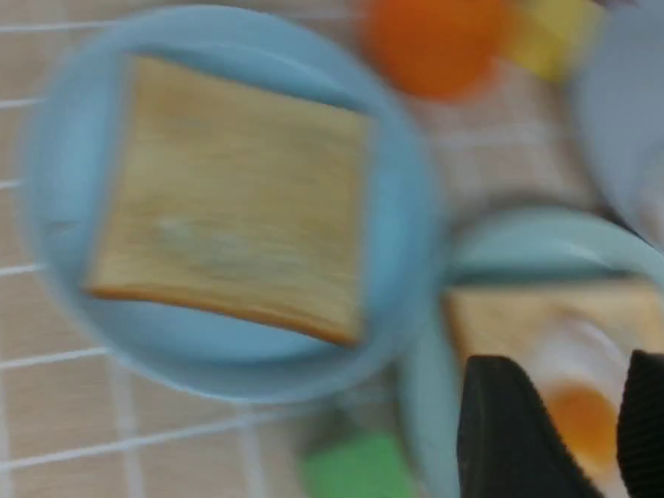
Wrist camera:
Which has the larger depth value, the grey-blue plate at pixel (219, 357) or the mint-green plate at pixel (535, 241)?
The mint-green plate.
